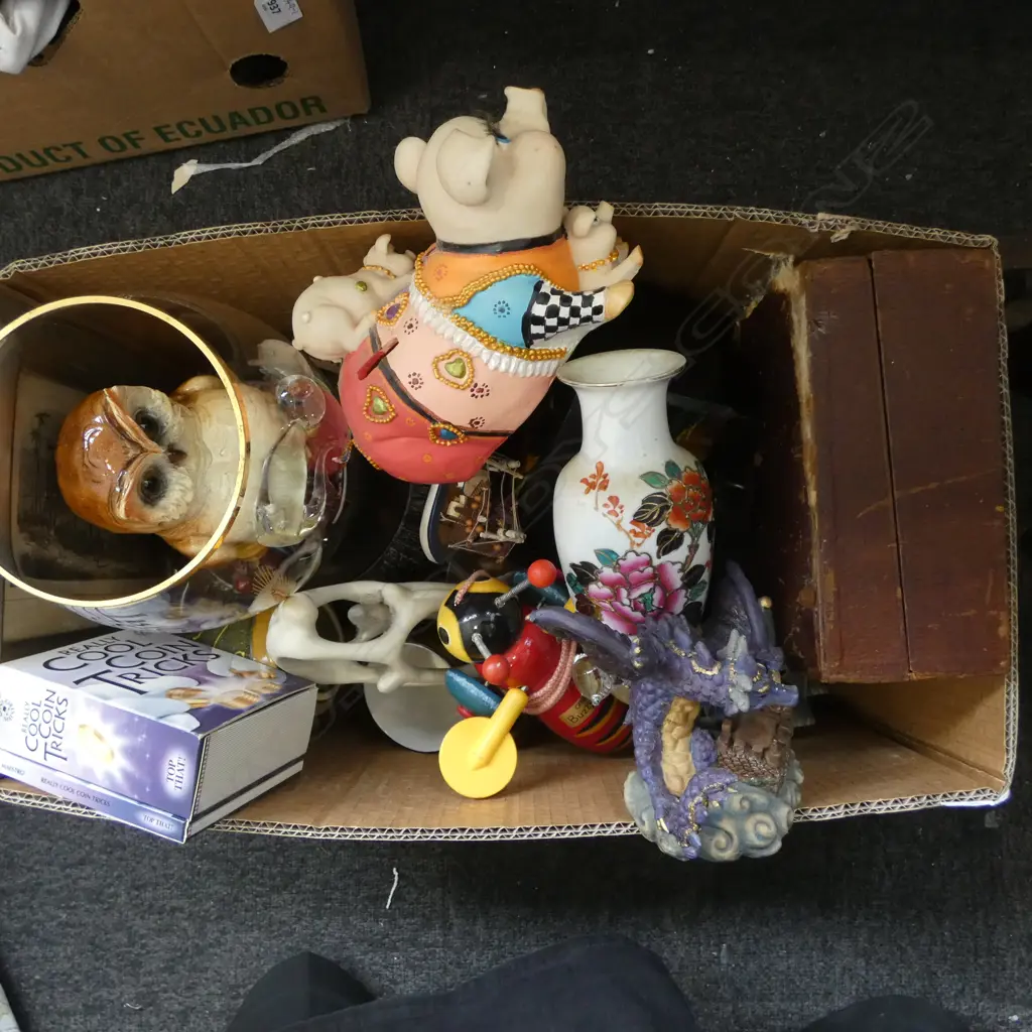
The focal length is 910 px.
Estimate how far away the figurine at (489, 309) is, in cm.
40.8
